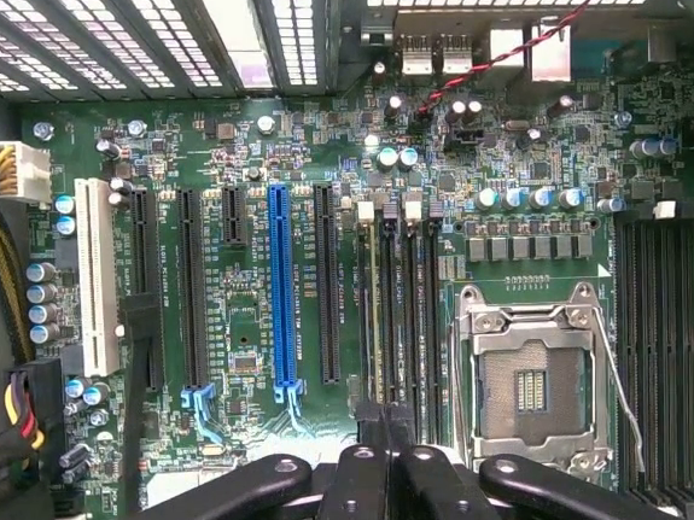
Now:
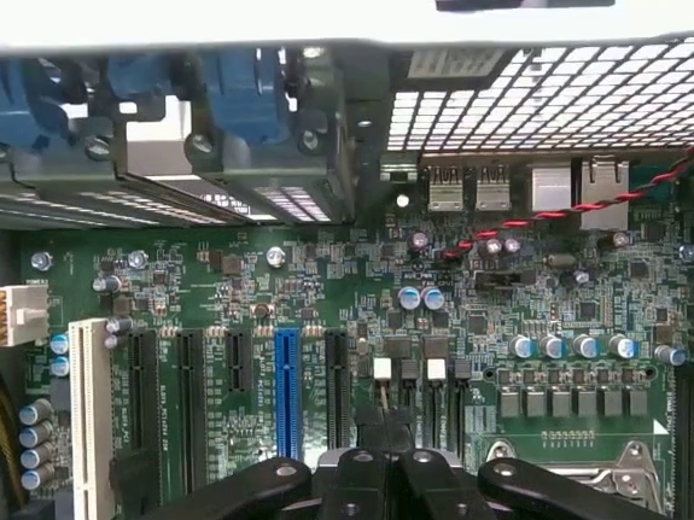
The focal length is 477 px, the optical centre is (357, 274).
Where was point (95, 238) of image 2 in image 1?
[95, 110]
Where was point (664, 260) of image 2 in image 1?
[603, 126]
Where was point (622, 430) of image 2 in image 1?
[572, 273]
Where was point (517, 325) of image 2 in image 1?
[481, 183]
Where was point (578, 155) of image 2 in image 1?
[529, 15]
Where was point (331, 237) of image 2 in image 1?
[316, 106]
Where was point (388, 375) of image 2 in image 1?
[370, 217]
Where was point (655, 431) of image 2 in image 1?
[600, 274]
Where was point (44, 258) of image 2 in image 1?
[45, 128]
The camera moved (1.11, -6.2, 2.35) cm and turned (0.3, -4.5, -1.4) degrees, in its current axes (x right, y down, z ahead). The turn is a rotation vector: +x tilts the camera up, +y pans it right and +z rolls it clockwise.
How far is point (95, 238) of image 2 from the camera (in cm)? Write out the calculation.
In image 1: (95, 110)
Lens distortion: small
Corrected for the turn = (95, 110) rotated by (-0.3, 4.5, 1.4) degrees = (146, 113)
Disparity in y = 113 − 238 = -125 px
Pixels from centre = 113 − 274 = -161 px
Depth = (focal length × move down − pixels from centre × move ahead) / disparity = (477 × (-6.2) − (-161) × 2.35) / (-125) = (-2957.4 − (-378.35)) / (-125) = -2579.05 / (-125) = 20.6 cm
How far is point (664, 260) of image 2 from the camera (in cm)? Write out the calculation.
In image 1: (603, 126)
Lens distortion: small
Corrected for the turn = (603, 126) rotated by (-0.3, 4.5, 1.4) degrees = (656, 129)
Disparity in y = 129 − 260 = -131 px
Pixels from centre = 129 − 274 = -145 px
Depth = (focal length × move down − pixels from centre × move ahead) / disparity = (477 × (-6.2) − (-145) × 2.35) / (-131) = (-2957.4 − (-340.75)) / (-131) = -2616.65 / (-131) = 20.0 cm
